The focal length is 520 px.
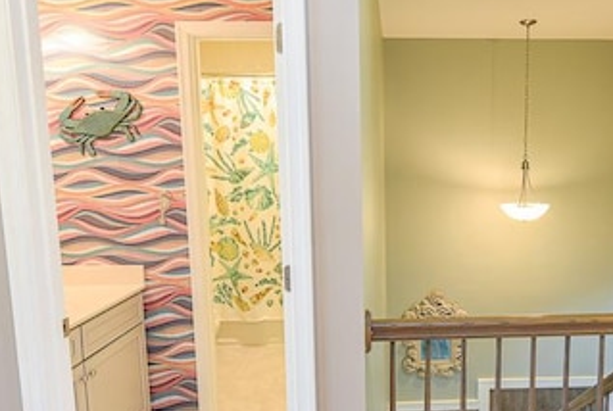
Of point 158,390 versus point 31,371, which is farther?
point 158,390

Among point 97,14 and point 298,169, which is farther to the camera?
point 97,14

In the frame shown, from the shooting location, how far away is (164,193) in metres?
2.94

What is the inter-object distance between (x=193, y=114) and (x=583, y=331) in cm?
217

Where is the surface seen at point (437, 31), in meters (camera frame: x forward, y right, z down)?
(3.97, 1.05, -1.37)

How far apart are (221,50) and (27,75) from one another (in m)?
3.01

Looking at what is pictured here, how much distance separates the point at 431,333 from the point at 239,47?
137 inches

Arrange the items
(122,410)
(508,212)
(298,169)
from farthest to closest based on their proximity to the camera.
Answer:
(508,212) > (122,410) > (298,169)

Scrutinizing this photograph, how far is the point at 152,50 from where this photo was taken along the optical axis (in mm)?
2859

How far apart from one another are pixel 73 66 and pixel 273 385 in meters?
2.20

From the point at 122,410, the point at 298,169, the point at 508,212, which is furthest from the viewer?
the point at 508,212

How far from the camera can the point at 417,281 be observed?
14.7 ft

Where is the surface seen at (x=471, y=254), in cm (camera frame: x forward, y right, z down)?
(440, 149, 44)

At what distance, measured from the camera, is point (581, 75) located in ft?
13.3

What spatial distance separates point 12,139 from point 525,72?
377 cm

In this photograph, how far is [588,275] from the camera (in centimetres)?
422

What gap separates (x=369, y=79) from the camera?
2.04 metres

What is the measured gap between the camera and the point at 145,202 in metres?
2.96

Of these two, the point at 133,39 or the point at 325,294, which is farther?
the point at 133,39

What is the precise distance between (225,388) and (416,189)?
7.06 feet

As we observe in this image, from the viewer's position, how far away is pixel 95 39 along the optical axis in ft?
9.51

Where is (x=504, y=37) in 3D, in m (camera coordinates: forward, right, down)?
(4.07, 1.66, -1.40)

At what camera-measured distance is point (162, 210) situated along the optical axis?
9.64 feet
